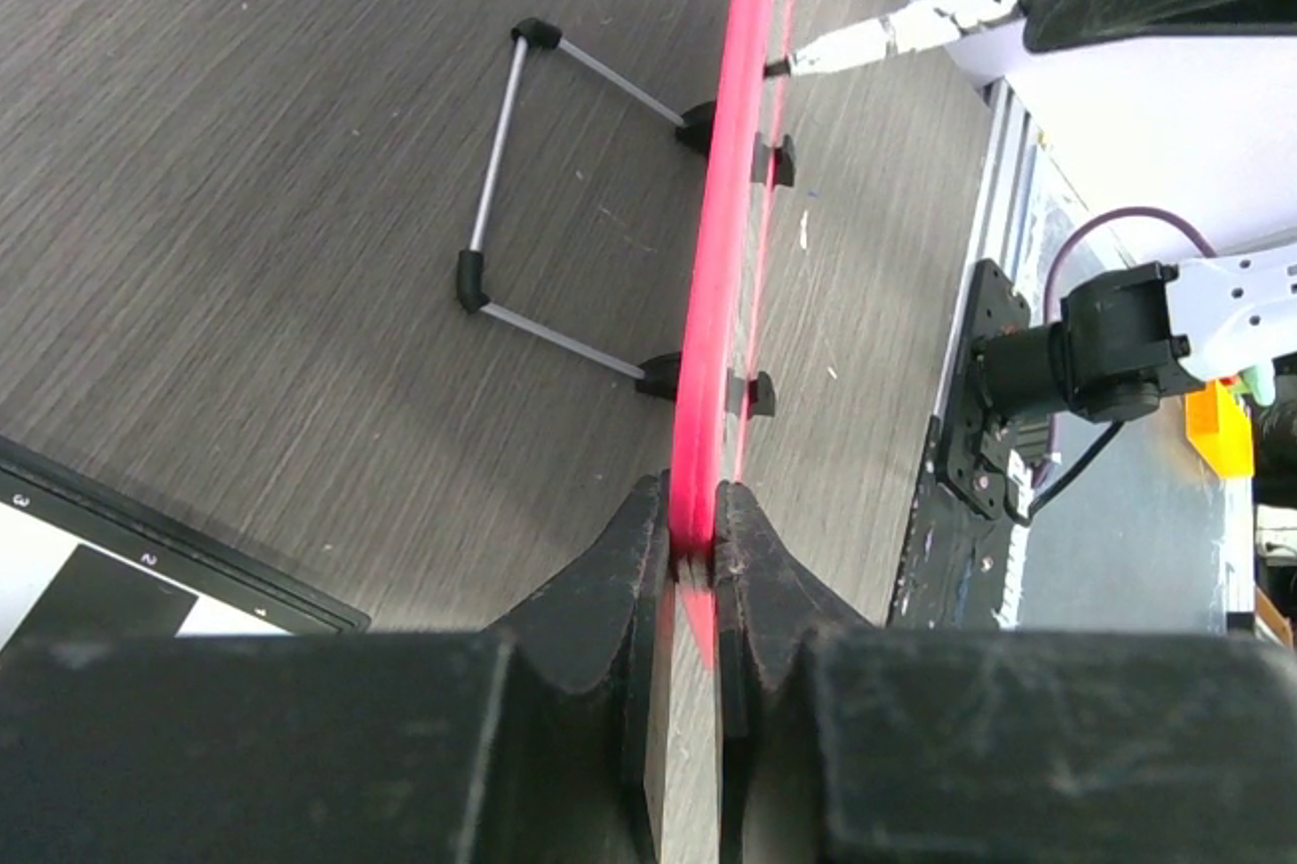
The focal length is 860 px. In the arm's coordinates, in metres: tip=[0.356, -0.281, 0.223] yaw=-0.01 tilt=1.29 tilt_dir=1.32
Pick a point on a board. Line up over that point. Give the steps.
Board: at (16, 557)
Going straight down, the gripper lands at: (324, 587)
Gap right in the image ≈ -0.085 m
Gap up in the image ≈ 0.000 m
Image right, in the arm's axes = (cos(yaw), sin(yaw)) = (cos(-0.01), sin(-0.01)) = (1.000, -0.010)
Image up, in the arm's axes = (-sin(yaw), cos(yaw)) = (0.010, 1.000)
Move = gap right × image right + gap up × image up = -0.085 × (1.000, -0.010) + 0.000 × (0.010, 1.000) = (-0.085, 0.001) m
Goal = tip + move = (0.356, -0.281) + (-0.085, 0.001) = (0.271, -0.280) m
Length of the move = √((-0.085)² + 0.001²) = 0.085 m
Lined up before the move (within 0.02 m)? 0.085 ≥ 0.02, so no
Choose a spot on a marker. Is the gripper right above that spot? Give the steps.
Marker: at (974, 8)
Going straight down, the gripper lands at: (324, 587)
Gap right in the image ≈ 0.047 m
Gap up in the image ≈ 0.106 m
Image right, in the arm's axes = (cos(yaw), sin(yaw)) = (cos(-0.01), sin(-0.01)) = (1.000, -0.010)
Image up, in the arm's axes = (-sin(yaw), cos(yaw)) = (0.010, 1.000)
Move = gap right × image right + gap up × image up = 0.047 × (1.000, -0.010) + 0.106 × (0.010, 1.000) = (0.048, 0.106) m
Goal = tip + move = (0.356, -0.281) + (0.048, 0.106) = (0.404, -0.175) m
Length of the move = √(0.048² + 0.106²) = 0.116 m
Lined up (within 0.02 m)? 0.116 ≥ 0.02, so no
